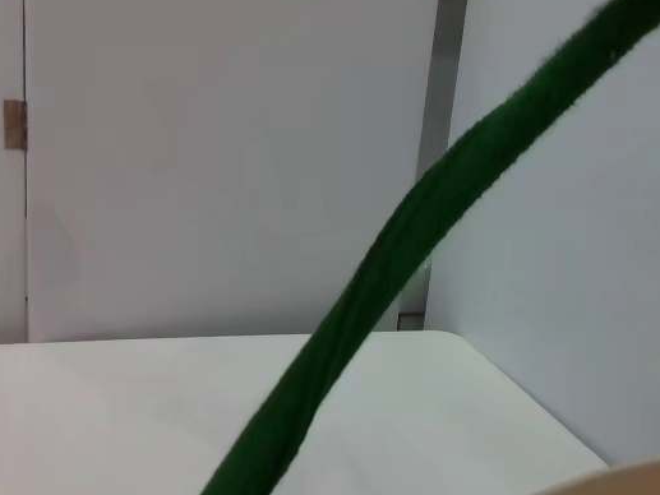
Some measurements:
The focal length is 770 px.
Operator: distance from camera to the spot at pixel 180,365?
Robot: 69.5 cm.
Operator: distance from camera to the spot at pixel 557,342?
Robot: 63.9 cm.
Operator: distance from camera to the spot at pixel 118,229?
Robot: 74.5 cm.
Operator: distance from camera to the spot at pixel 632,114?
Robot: 55.9 cm.
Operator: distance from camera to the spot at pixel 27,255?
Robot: 72.8 cm.
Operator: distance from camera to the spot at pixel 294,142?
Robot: 78.1 cm.
